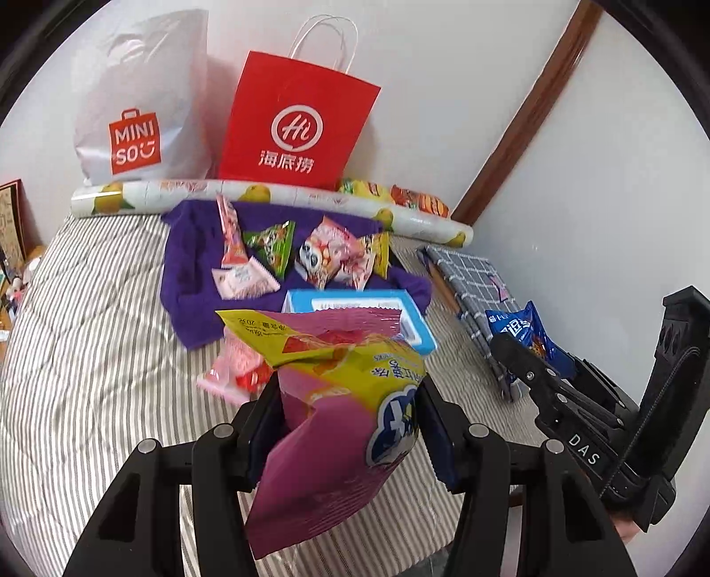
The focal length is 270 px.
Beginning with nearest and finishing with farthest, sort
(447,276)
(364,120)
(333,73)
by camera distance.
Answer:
(333,73)
(364,120)
(447,276)

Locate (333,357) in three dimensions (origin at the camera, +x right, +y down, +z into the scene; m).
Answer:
(-0.006, 0.018, 0.101)

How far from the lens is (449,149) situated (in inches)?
23.64

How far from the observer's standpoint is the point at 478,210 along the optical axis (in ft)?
2.440

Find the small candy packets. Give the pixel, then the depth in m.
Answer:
(319, 253), 0.342 m

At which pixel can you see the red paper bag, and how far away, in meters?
(297, 124), 0.362 meters

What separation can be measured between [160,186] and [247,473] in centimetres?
41.9

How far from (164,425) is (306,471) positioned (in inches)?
7.52

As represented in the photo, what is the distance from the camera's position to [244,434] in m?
0.074

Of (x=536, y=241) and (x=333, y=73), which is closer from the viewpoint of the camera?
(x=333, y=73)

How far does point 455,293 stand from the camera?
1.537 feet

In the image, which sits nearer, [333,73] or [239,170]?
[333,73]

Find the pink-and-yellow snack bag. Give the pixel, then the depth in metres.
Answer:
[337, 425], 0.078 metres

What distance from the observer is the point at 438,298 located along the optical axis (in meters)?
0.475

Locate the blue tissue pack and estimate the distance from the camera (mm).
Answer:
[417, 329], 303 mm

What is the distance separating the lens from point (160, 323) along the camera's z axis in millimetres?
242

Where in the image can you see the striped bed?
(97, 345)

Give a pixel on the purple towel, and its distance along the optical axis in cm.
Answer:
(186, 284), 25.1 cm

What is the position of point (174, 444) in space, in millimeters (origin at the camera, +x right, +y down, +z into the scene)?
(-149, 115, 175)

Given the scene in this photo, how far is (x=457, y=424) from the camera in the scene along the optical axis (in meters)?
0.080

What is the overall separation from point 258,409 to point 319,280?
27.1 centimetres

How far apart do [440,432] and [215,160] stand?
1.705 feet

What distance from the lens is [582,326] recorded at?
0.478 metres
